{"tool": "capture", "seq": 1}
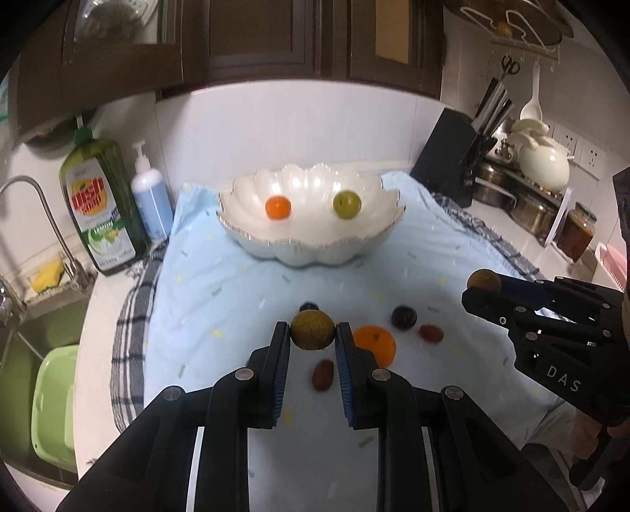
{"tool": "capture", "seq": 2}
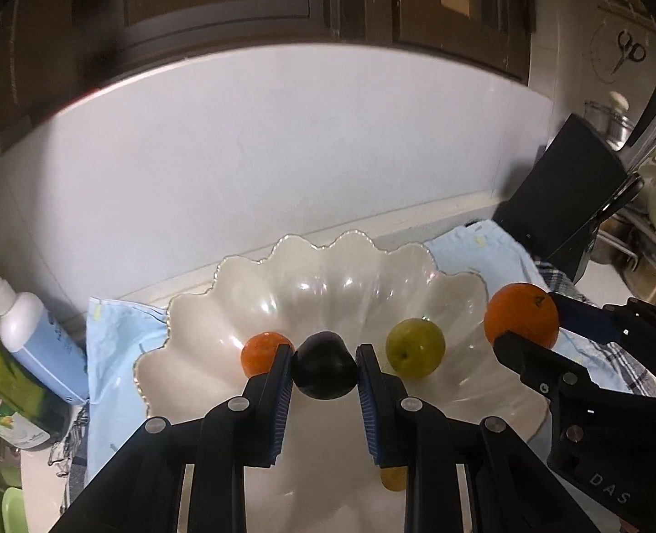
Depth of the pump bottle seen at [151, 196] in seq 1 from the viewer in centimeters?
31.2 cm

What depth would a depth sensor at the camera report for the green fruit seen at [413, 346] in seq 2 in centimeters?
19.5 cm

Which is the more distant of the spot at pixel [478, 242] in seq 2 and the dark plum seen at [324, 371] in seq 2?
the spot at pixel [478, 242] in seq 2

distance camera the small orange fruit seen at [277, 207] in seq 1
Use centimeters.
39.3 cm

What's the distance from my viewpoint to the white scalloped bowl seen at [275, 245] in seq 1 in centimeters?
26.0 cm

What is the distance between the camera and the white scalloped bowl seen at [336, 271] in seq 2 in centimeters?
26.6 cm

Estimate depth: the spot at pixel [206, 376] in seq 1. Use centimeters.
19.9 cm

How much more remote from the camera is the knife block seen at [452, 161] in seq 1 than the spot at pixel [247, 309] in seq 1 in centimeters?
17.3 cm

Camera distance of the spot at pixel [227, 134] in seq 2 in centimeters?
19.4 cm

